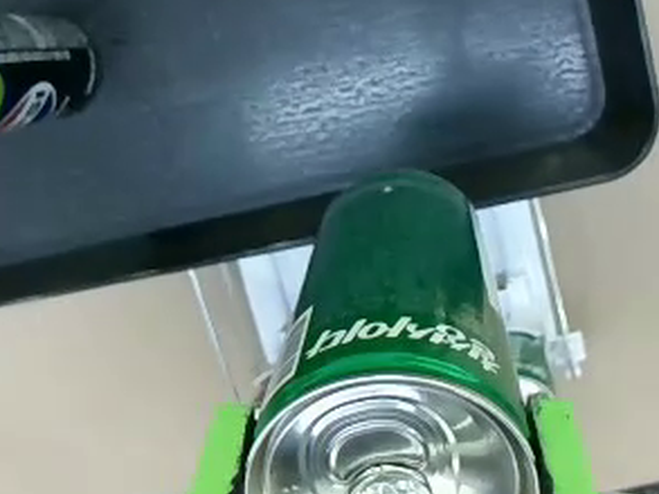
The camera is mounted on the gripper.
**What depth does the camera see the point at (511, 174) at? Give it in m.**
In this image, the depth of the point at (511, 174) is roughly 0.38 m.

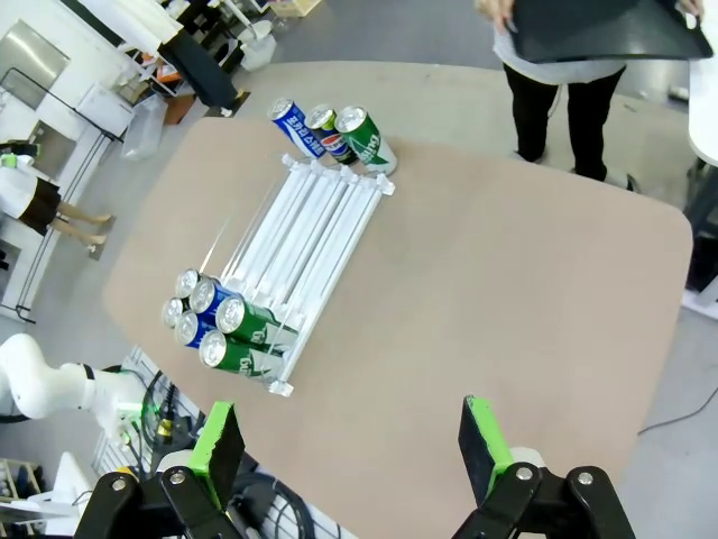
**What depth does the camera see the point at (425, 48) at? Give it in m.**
In this image, the depth of the point at (425, 48) is roughly 1.99 m.

